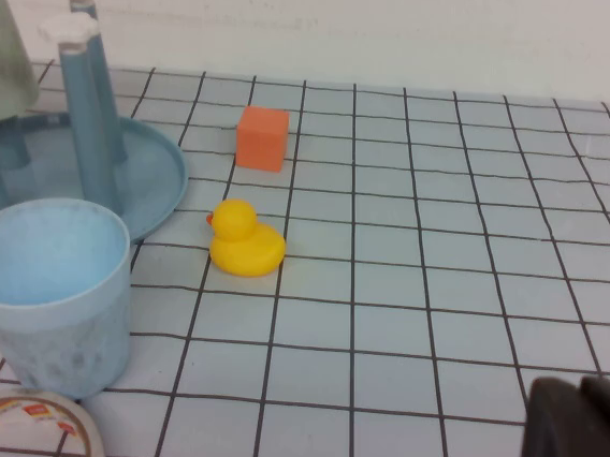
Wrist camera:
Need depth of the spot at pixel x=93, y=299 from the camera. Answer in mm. 286 millimetres.
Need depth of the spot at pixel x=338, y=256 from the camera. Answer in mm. 409 millimetres.
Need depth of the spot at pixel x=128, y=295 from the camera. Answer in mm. 317 millimetres.
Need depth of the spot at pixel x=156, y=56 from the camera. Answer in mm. 566 millimetres.
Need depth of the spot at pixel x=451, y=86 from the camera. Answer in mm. 581 millimetres.
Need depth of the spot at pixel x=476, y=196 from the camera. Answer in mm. 470 millimetres.
